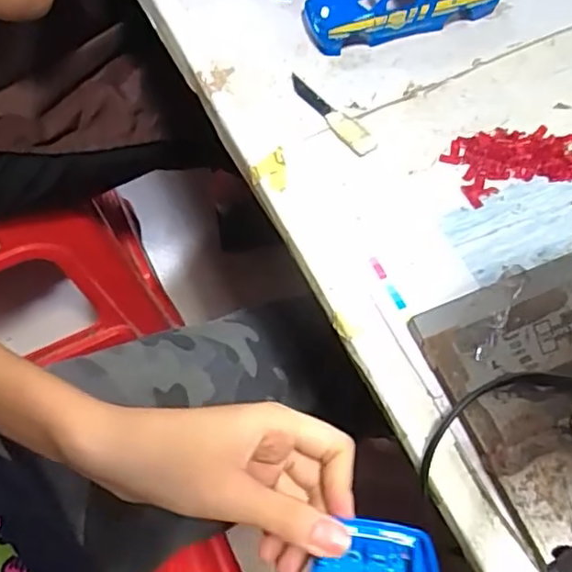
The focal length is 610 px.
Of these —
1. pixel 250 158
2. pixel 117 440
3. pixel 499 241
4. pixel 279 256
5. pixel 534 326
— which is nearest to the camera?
pixel 117 440

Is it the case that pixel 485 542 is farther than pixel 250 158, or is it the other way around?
pixel 250 158

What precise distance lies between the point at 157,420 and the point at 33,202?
18.63 inches

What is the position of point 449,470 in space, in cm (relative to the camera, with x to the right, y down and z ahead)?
(7.4, 8.3, 28.4)

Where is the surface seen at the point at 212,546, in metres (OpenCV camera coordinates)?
(-0.067, 0.235, 0.565)

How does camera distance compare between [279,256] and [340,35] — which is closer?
[340,35]

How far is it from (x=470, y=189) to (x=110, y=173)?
0.436 meters

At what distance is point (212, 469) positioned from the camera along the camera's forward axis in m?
0.257

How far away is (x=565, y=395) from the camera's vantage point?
285 mm

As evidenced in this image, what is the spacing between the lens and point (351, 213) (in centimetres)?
34.8

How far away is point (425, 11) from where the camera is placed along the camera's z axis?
394 mm

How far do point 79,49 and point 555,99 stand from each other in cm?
42.0

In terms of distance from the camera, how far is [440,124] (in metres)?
0.374

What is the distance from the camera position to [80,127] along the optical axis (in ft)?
1.988

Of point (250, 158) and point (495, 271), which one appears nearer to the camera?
point (495, 271)

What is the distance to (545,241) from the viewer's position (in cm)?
33.2

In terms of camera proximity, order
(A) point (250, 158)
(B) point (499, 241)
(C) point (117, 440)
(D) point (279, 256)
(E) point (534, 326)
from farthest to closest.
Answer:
1. (D) point (279, 256)
2. (A) point (250, 158)
3. (B) point (499, 241)
4. (E) point (534, 326)
5. (C) point (117, 440)

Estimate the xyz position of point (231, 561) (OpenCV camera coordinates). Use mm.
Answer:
(-50, 252, 575)

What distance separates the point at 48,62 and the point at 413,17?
0.341 m

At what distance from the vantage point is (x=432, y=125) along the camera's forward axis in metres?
0.375

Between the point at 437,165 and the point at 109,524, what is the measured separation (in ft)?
1.149

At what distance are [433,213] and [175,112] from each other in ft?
1.186

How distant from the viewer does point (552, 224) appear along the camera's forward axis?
33.7 cm
